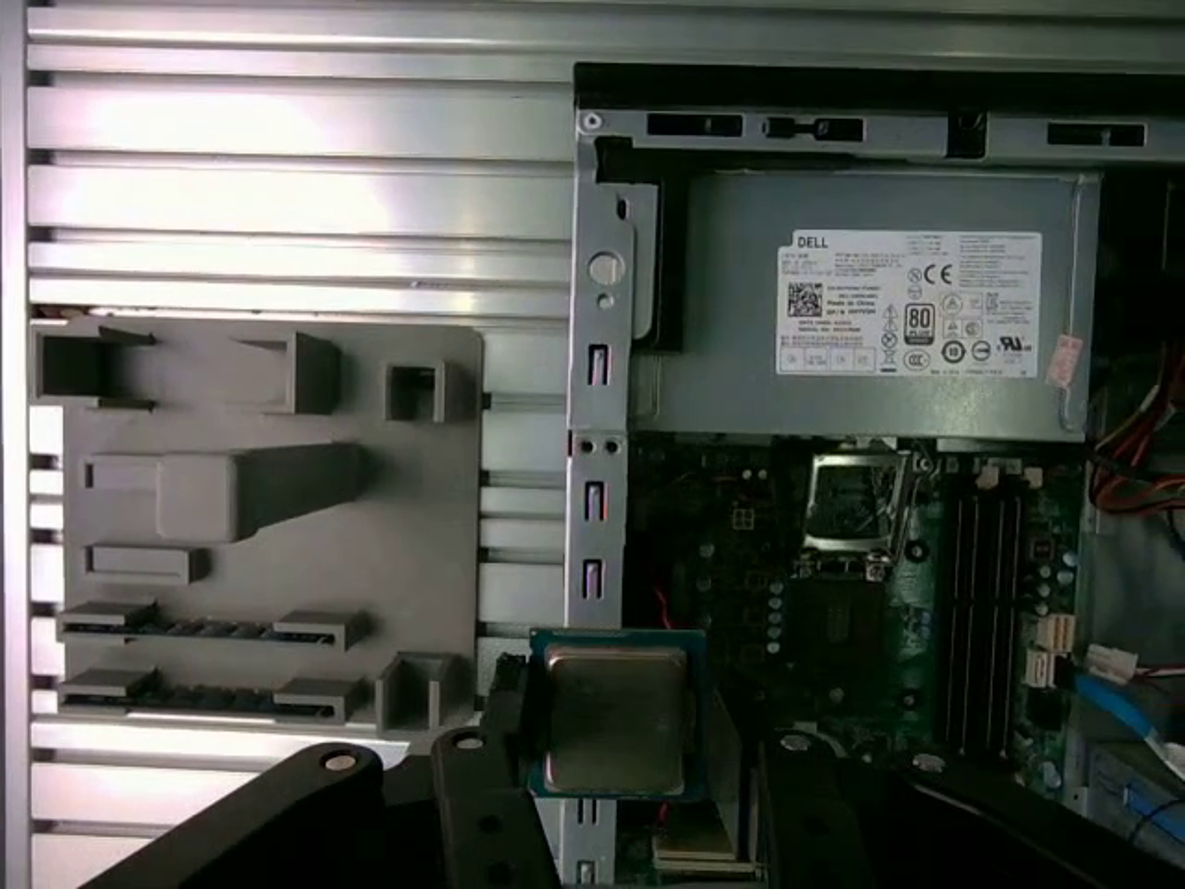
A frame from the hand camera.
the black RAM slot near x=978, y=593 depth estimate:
36 centimetres.
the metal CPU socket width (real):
3 centimetres.
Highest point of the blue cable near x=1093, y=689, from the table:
6 centimetres.
